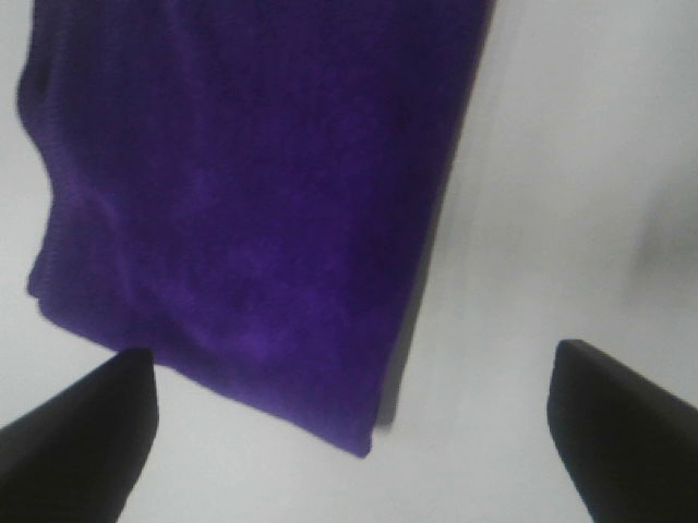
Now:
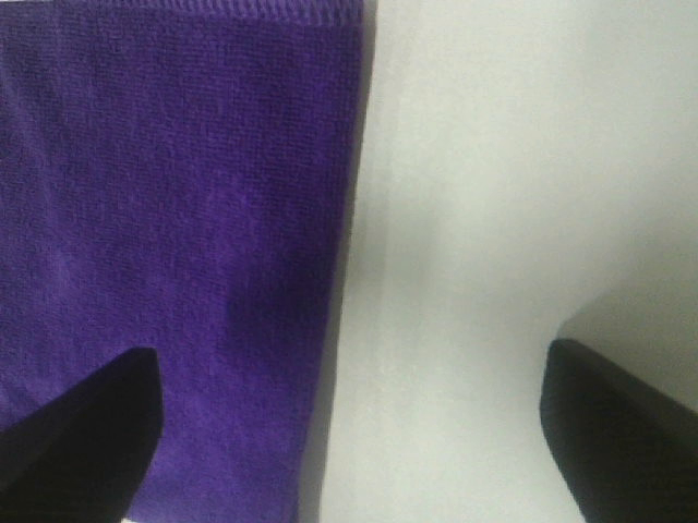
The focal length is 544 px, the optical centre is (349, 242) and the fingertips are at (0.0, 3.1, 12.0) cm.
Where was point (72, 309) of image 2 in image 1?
[206, 218]
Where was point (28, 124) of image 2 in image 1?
[190, 60]
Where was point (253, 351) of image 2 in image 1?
[364, 252]
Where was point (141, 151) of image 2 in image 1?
[288, 83]
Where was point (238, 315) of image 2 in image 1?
[356, 220]
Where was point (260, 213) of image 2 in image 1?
[386, 133]
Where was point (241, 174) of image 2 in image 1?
[374, 102]
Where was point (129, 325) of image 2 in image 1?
[256, 231]
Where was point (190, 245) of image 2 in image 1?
[320, 163]
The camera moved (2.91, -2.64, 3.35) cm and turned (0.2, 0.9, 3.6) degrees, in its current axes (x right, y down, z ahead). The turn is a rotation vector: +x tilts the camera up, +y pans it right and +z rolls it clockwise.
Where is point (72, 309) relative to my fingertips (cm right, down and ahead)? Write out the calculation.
In image 1: (206, 218)
Lens distortion: small
Corrected for the turn = (206, 218) rotated by (-0.2, -0.9, -3.6) degrees = (196, 229)
Shift in x = 196 - 72 = 124 px
Pixels from centre = 196 - 349 = -153 px
Depth = (focal length * move right - pixels from centre * move ahead) / shift = (544 * 2.91 - (-153) * 3.35) / 124 = (1583.04 - (-512.55)) / 124 = 2095.59 / 124 = 16.9 cm
Right of the camera = (x - centre x) * depth / focal length = (72 - 349) * 16.9 / 544 = -8.6 cm
Down from the camera = (y - centre y) * depth / focal length = (309 - 242) * 16.9 / 544 = 2.1 cm
From the fingertips = (right, down, depth) - fingertips = (-8.6, 2.1, 16.9) - (0.0, 3.1, 12.0) = (-8.6, -1.0, 4.9) cm
Would closing now pinch that exact spot? no
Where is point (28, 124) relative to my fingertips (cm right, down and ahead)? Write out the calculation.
In image 1: (190, 60)
Lens distortion: small
Corrected for the turn = (190, 60) rotated by (-0.2, -0.9, -3.6) degrees = (170, 72)
Shift in x = 170 - 28 = 142 px
Pixels from centre = 170 - 349 = -179 px
Depth = (focal length * move right - pixels from centre * move ahead) / shift = (544 * 2.91 - (-179) * 3.35) / 142 = (1583.04 - (-599.65)) / 142 = 2182.69 / 142 = 15.4 cm
Right of the camera: about -8.9 cm
Down from the camera: about -3.3 cm
From the fingertips = (right, down, depth) - fingertips = (-8.9, -3.3, 15.4) - (0.0, 3.1, 12.0) = (-8.9, -6.4, 3.4) cm
Would closing now pinch that exact spot? no
